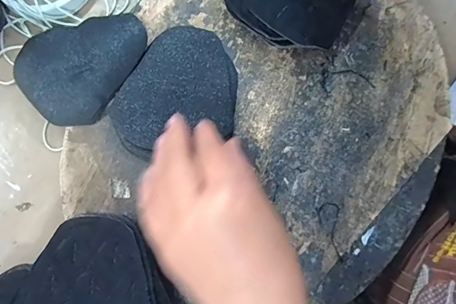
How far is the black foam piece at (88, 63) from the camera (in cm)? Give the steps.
Edges: (14, 62), (139, 62)
Actual size ≈ 10.5 cm
Apparent size = 139 − 14 = 125 px
Focal length ≈ 360 px
Distance from the camera = focal length × actual size / apparent size = 360 × 10.5 / 125 = 30.2 cm
